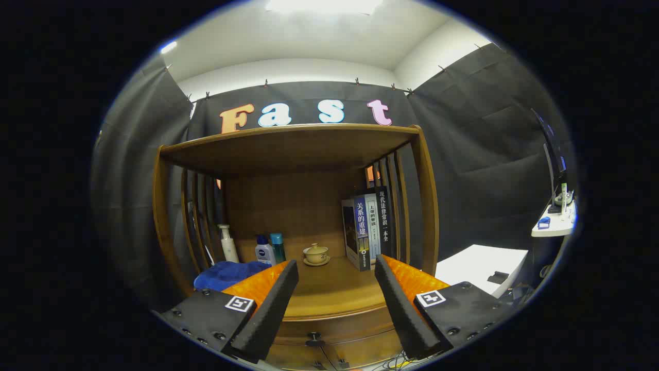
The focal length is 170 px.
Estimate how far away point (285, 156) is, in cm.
36.5
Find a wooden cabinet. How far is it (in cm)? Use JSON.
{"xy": [422, 206], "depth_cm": 29.3}
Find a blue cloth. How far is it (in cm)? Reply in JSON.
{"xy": [226, 273], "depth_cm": 29.5}
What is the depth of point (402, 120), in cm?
114.7
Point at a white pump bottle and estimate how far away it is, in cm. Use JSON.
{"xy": [227, 243], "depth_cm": 41.7}
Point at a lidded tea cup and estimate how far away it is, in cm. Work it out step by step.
Location: (315, 253)
Edge pixels: (302, 255), (328, 255)
Span in pixels = 328 - 302 = 26 px
Real span ≈ 7.7 cm
Distance = focal length * real span / span in pixels = 170 * 7.7 / 26 = 50.3 cm
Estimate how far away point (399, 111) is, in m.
1.16
